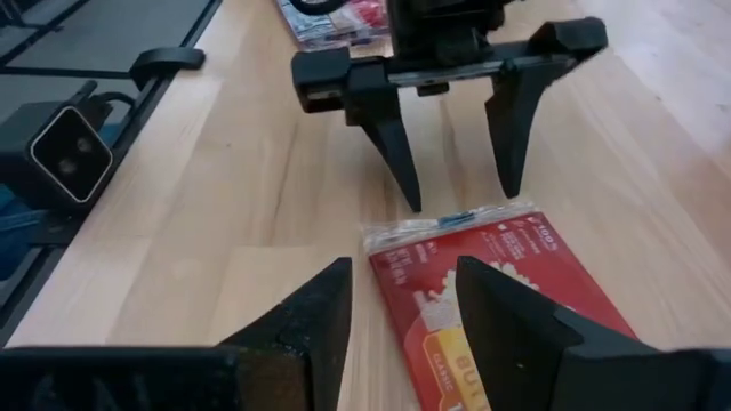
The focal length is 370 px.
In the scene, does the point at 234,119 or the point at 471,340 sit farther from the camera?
the point at 234,119

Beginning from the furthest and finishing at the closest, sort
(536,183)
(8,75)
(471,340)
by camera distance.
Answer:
(8,75), (536,183), (471,340)

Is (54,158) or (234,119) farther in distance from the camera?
(234,119)

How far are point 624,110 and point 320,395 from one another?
34.2 centimetres

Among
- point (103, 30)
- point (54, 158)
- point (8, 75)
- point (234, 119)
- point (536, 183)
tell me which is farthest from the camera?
point (103, 30)

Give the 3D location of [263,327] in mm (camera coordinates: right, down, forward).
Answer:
(-18, 21, 64)

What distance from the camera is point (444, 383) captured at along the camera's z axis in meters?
0.150

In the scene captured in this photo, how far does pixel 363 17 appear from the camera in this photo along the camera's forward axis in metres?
0.366

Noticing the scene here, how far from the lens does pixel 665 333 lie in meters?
0.178

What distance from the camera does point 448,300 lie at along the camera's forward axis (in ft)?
0.573

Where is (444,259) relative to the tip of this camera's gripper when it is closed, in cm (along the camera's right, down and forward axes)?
(3.0, 0.9, 8.1)

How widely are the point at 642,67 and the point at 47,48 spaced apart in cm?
249.8

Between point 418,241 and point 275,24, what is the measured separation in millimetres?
301

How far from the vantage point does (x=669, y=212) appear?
23.0 centimetres

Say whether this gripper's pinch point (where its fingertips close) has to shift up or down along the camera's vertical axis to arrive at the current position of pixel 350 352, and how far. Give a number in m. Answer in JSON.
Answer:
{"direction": "down", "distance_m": 0.047}

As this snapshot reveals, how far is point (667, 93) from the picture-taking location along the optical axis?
0.320m

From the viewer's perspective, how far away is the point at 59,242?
202 millimetres

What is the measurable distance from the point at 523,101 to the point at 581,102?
0.143 meters

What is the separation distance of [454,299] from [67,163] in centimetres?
21.8

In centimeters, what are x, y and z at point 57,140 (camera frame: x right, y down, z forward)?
(-16.5, -3.5, 19.5)

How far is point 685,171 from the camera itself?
0.255 metres

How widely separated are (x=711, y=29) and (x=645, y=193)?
31.9 centimetres

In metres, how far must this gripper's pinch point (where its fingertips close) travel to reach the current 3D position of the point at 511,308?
0.041

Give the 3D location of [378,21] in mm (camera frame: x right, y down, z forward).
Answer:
(12, -185, 365)

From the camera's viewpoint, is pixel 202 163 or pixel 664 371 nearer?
pixel 664 371

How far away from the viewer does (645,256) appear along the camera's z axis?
0.208m

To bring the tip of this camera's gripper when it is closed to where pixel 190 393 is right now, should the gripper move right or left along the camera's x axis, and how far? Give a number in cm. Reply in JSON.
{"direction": "left", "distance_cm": 2.8}
